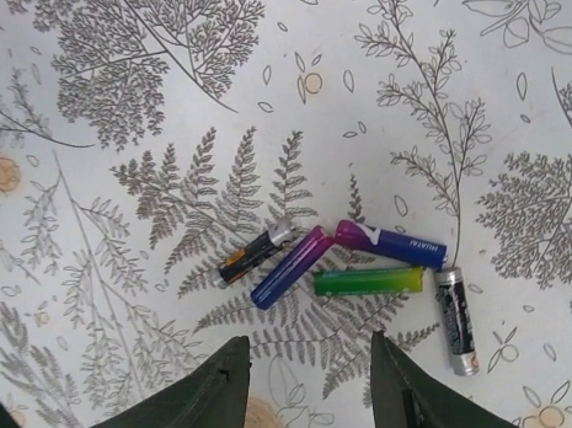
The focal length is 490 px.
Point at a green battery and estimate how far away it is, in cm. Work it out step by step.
Location: (336, 283)
Edges: (314, 284), (422, 279)
Apparent span = √((422 − 314)² + (284 − 279)²) = 108 px
True span ≈ 4.3 cm
Depth = focal length × true span ÷ apparent span = 490 × 4.3 ÷ 108 = 19.5 cm
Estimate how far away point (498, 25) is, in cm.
16.7
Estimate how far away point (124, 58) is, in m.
0.20
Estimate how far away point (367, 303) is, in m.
0.20
